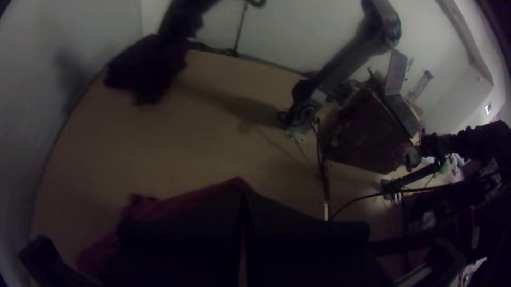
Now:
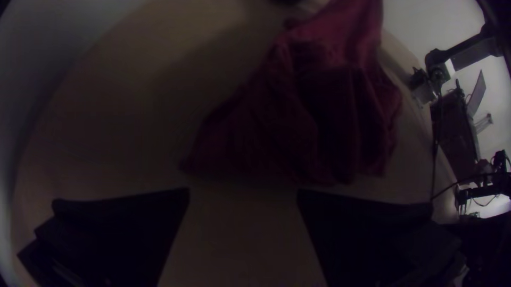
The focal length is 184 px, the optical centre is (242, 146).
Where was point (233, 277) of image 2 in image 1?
out of view
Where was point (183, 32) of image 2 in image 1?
[88, 167]
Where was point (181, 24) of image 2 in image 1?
[86, 159]
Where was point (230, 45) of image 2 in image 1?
[115, 173]
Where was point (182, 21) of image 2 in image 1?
[86, 155]
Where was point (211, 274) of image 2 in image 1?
out of view
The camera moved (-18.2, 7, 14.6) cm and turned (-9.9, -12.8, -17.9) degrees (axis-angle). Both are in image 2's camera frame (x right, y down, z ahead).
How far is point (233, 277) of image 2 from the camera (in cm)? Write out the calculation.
In image 1: out of view, so can't triangulate
Estimated depth ≈ 16.3 cm
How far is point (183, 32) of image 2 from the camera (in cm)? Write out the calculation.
In image 1: (88, 167)
Lens distortion: too large to triangulate
Estimated depth ≈ 24.6 cm
